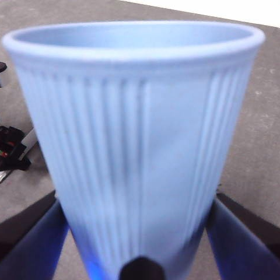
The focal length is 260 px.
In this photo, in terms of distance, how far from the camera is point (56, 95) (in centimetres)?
6.1

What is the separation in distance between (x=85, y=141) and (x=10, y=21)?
0.801m

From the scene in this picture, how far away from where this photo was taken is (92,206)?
81 mm

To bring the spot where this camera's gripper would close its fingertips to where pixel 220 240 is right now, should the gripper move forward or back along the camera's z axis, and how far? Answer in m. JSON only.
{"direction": "back", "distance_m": 0.038}

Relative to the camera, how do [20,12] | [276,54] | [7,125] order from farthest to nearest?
1. [20,12]
2. [276,54]
3. [7,125]

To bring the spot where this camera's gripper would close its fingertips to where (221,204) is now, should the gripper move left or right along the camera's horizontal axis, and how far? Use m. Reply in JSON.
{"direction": "right", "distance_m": 0.032}

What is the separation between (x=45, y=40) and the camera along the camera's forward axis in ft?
0.295

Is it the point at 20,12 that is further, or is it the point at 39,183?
the point at 20,12

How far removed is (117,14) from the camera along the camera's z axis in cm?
73.5

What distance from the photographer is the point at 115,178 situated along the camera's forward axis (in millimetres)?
72

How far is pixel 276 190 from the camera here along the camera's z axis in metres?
0.377

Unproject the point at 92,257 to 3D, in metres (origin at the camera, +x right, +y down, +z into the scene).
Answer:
(-0.010, 0.025, 0.055)

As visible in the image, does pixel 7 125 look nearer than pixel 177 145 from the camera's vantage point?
No

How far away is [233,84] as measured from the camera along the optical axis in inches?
2.54

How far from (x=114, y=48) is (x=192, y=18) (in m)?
0.674

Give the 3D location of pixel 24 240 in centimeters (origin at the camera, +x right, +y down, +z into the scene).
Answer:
(-3.1, 2.7, 7.0)

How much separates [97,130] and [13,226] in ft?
0.138

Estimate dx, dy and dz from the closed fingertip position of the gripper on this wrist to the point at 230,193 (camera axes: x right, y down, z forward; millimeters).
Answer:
(129, 51, 242)

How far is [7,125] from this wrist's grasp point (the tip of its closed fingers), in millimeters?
412

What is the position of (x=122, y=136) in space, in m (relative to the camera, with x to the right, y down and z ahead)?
(-0.004, -0.001, 0.064)

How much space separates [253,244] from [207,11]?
73.7 centimetres

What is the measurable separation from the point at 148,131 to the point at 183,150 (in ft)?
0.040

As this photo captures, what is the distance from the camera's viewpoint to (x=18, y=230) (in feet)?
0.251

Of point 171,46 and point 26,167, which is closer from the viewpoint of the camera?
point 171,46

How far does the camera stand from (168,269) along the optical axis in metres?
0.079

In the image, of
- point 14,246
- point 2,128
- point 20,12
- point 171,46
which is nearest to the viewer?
point 14,246
